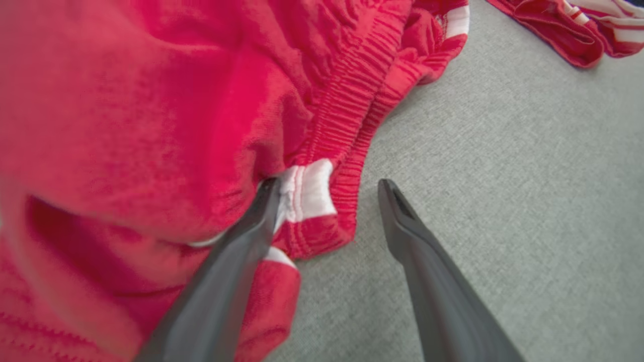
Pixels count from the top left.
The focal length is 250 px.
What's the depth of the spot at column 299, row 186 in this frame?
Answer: 0.087 meters or so.
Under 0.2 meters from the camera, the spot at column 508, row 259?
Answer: yep
